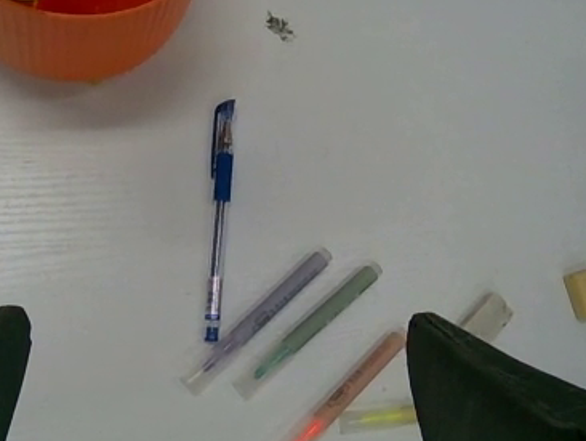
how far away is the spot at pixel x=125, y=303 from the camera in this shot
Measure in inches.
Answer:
13.6 inches
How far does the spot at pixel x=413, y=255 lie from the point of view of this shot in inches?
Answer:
16.5 inches
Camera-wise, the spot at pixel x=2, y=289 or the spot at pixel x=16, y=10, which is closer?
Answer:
the spot at pixel x=16, y=10
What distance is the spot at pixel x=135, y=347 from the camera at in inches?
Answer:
13.5 inches
